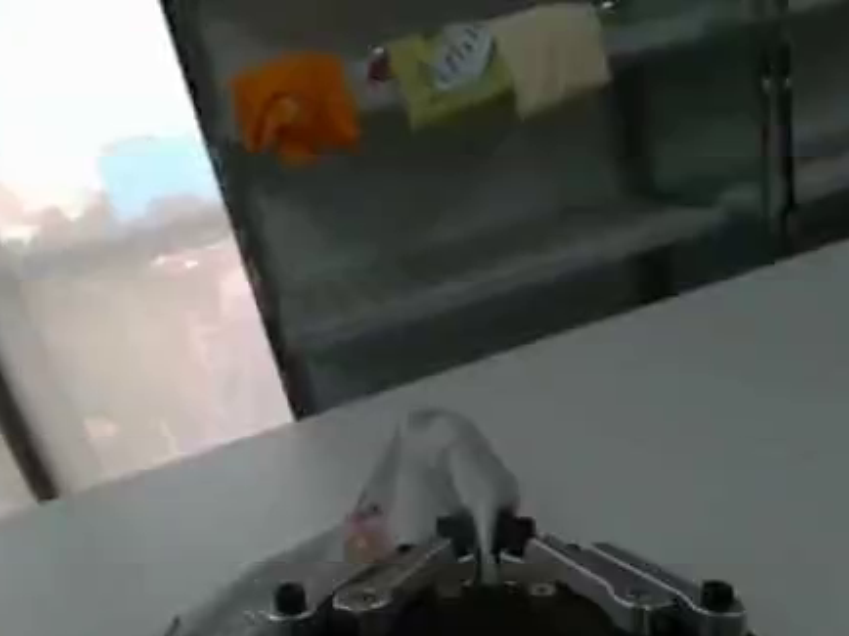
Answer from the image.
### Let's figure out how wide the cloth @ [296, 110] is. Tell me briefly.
The cloth @ [296, 110] is roughly 0.176 meters across.

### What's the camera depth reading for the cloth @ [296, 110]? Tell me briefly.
From the lens, the cloth @ [296, 110] is about 1.007 meters away.

